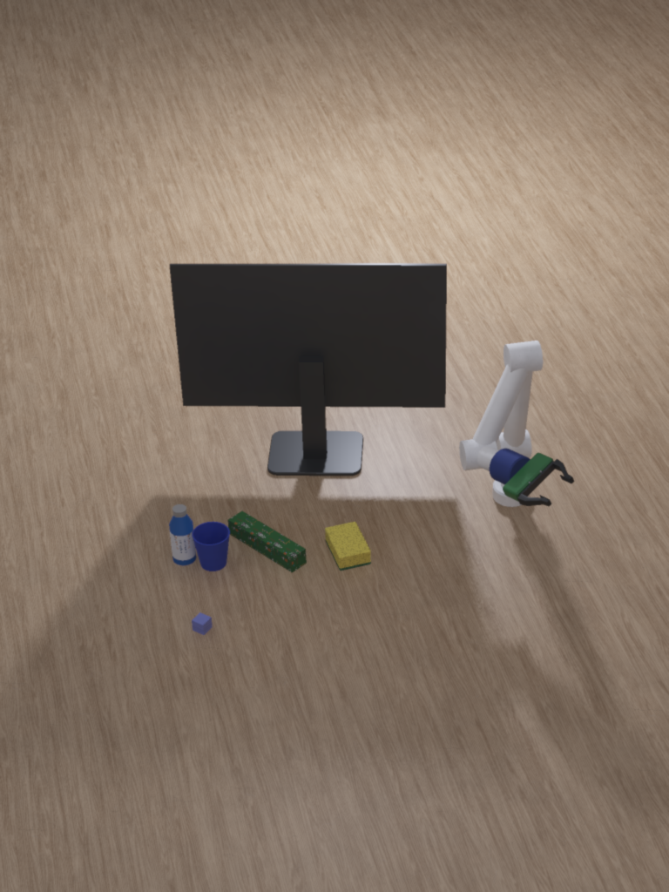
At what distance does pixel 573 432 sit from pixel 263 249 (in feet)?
3.935

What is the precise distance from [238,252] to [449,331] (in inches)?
28.51

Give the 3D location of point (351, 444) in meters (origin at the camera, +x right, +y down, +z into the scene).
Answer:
(0.040, -0.003, 4.109)

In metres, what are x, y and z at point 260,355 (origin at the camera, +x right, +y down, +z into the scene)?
(-0.169, -0.204, 3.937)

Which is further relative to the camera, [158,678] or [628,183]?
[628,183]

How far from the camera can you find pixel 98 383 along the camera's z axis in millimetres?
4370

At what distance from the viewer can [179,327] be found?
3905 mm

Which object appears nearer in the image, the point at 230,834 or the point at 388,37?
the point at 230,834

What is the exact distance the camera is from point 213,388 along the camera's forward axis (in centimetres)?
399.8

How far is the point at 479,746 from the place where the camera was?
3318mm

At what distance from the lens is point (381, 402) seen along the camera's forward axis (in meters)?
3.994

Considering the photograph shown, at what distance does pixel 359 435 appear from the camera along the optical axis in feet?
13.581

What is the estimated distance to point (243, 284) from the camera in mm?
3829

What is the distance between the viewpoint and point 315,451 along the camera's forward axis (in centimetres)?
405.5

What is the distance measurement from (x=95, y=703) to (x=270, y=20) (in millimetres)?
3471

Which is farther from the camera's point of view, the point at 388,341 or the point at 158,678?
the point at 388,341

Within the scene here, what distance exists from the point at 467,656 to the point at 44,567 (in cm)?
95.4
